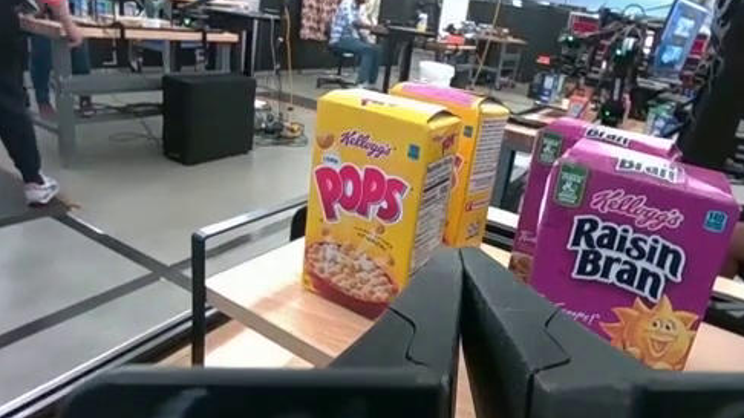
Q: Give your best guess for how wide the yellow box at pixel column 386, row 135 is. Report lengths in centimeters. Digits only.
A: 8.3
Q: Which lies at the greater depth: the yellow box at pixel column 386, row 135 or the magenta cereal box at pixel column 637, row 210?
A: yellow box
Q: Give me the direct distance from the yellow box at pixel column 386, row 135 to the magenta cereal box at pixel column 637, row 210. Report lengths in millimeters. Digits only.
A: 129
